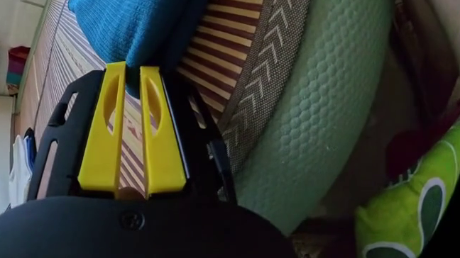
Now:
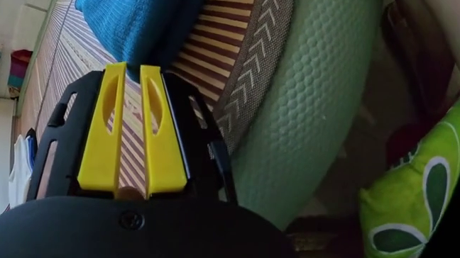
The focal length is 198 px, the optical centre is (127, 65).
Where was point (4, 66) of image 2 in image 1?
[2, 64]
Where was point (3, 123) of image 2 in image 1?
[3, 121]
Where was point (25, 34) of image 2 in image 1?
[22, 30]
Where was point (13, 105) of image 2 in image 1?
[12, 102]
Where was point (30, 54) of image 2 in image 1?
[28, 50]
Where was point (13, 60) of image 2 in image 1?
[10, 57]
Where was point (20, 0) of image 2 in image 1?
out of view
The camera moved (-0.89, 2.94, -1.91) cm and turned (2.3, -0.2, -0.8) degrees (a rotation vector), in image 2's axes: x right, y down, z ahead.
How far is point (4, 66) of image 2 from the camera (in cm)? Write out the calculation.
Same point in image 1: (2, 64)
Lens distortion: too large to triangulate
Depth by eye ~ 211.4 cm
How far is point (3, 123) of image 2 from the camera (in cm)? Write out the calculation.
Same point in image 1: (3, 121)
Lens distortion: too large to triangulate
Depth by eye ~ 176.8 cm
